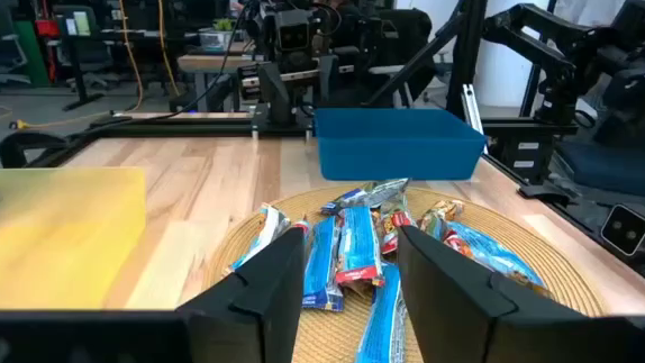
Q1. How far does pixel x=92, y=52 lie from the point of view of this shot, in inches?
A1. 164.2in.

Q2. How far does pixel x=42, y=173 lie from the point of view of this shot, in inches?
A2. 15.7in.

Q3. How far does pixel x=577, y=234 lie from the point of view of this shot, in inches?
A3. 16.9in.

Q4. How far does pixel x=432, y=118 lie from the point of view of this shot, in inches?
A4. 27.5in.

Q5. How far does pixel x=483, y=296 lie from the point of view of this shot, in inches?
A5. 2.5in.

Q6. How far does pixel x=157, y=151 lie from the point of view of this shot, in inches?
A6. 25.5in.

